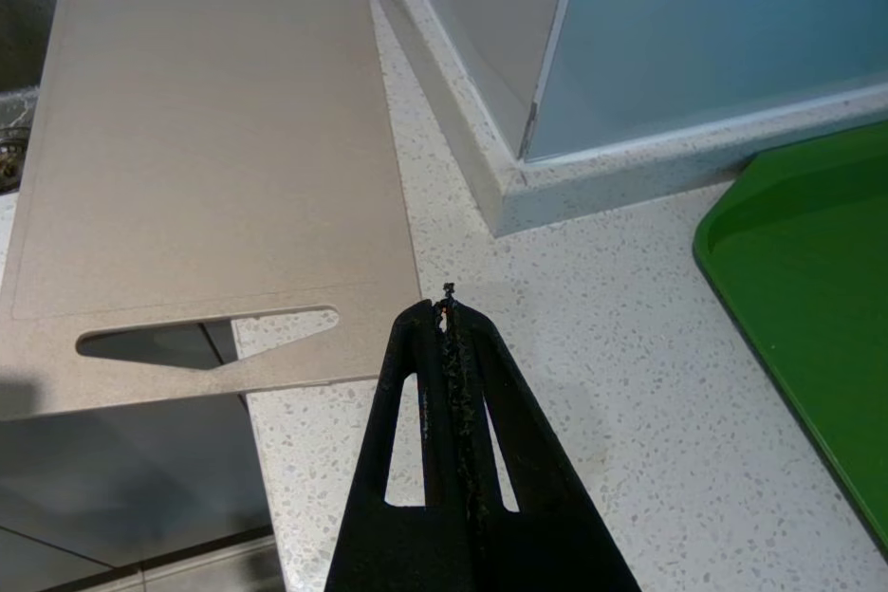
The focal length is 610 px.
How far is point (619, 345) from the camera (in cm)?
34.5
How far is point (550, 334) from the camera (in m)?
0.348
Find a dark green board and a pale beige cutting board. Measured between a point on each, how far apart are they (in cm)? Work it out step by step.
Dark green board: pixel (842, 240), depth ≈ 37.4 cm
Pale beige cutting board: pixel (214, 212), depth ≈ 38.0 cm
Gap in the image plane ≈ 39.0 cm
Depth gap = 38.0 - 37.4 = 0.6 cm
Straight-line distance = √(gap in the image plane² + depth gap²) = √(39.0² + 0.6²) = 39.0 cm
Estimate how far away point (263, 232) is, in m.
0.373
